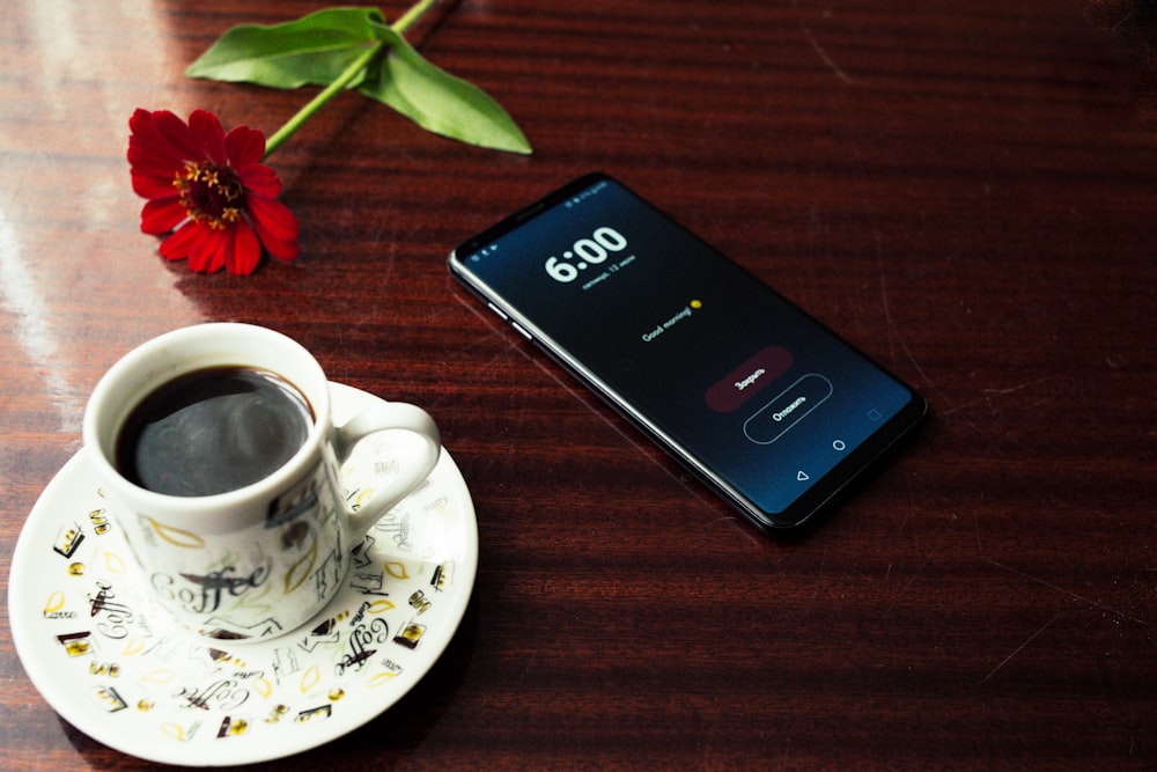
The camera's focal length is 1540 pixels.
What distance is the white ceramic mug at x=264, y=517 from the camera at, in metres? 0.38 metres
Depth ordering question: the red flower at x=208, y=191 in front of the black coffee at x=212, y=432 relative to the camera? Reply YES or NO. NO
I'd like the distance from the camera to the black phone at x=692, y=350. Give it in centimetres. 49 centimetres
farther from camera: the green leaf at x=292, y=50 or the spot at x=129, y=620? the green leaf at x=292, y=50
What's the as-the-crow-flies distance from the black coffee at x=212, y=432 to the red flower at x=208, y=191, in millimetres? 124 millimetres
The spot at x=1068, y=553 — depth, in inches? 18 inches
